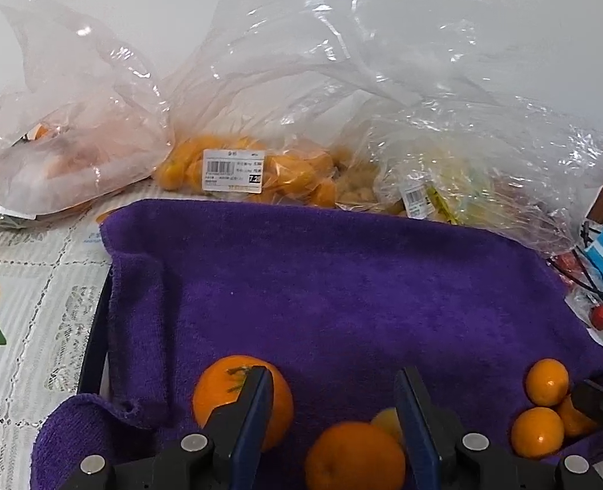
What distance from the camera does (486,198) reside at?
27.8cm

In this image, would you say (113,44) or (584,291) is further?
(584,291)

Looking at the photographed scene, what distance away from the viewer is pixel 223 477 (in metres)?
0.066

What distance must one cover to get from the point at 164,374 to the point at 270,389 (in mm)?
78

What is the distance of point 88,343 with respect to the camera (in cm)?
13.4

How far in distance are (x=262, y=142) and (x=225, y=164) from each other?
0.125 feet

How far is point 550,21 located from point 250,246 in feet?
1.512

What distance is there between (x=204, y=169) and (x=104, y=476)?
0.868ft

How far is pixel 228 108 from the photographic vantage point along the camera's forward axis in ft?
0.831

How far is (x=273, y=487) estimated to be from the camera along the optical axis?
0.127 metres

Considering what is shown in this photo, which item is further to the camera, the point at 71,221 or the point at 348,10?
the point at 71,221

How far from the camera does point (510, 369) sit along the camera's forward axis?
20.2cm

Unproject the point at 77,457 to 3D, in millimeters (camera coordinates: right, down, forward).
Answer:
(-85, 73, 91)

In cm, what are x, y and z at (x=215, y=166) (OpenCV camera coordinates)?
(-7.5, -6.9, 29.3)

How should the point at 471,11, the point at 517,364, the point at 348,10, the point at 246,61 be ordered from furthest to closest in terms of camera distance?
the point at 471,11 → the point at 517,364 → the point at 246,61 → the point at 348,10

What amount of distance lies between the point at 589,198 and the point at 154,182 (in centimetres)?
70.6

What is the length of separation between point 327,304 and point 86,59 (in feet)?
0.721

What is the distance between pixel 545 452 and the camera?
0.423 feet

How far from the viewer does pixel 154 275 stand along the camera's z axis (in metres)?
0.190

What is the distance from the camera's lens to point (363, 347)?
20.0 centimetres

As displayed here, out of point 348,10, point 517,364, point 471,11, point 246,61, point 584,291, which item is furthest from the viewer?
point 584,291

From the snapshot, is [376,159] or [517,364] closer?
[517,364]

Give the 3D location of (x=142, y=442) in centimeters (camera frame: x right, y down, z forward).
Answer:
(-7.4, 8.5, 12.7)
